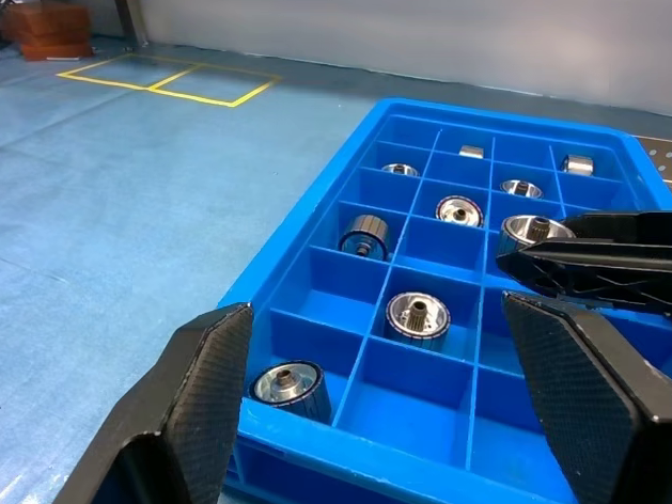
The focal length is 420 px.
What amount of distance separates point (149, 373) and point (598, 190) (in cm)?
35.5

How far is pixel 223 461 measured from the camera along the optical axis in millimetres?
80

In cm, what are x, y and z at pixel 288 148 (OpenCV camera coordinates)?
(-5.0, -11.0, 45.1)

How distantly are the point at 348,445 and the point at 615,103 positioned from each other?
655 millimetres

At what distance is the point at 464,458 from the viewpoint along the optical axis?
15.7 centimetres

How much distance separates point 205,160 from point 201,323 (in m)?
0.369

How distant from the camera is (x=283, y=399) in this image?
17.6 cm

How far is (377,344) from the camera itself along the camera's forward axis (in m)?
0.196

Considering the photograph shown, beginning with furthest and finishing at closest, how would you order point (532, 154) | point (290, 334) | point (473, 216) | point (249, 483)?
point (532, 154)
point (473, 216)
point (290, 334)
point (249, 483)

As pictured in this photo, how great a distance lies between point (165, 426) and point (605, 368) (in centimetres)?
6.9

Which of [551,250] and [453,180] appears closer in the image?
[551,250]

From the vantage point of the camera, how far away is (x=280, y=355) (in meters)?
0.218

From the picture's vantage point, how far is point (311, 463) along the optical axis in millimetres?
132

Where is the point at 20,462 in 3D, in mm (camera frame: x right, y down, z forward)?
(-139, 93, 184)

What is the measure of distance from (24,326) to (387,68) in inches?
24.19

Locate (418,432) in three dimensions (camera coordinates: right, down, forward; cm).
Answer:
(3.8, 8.5, 19.5)

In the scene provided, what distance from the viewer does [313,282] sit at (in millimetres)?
260

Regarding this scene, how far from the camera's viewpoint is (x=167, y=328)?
0.247 m

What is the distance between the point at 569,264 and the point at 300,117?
412 mm

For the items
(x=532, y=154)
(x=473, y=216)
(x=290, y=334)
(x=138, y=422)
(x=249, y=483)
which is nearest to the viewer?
(x=138, y=422)

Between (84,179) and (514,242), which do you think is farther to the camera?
(84,179)

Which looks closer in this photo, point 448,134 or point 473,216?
point 473,216

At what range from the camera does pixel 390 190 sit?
1.058 ft
